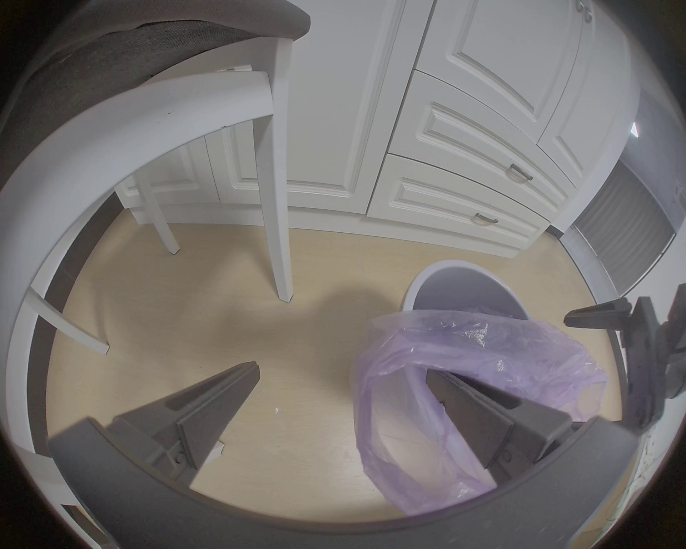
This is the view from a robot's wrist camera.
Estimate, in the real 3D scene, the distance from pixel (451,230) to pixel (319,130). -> 19.2 inches.
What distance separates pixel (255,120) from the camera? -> 5.1 inches.
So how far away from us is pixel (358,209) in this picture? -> 19.0 inches.
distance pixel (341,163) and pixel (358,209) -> 5.4 inches.
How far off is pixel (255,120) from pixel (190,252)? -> 18.0 inches.
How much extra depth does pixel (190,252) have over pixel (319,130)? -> 4.4 inches.
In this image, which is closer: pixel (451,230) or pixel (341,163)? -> Pixel (341,163).
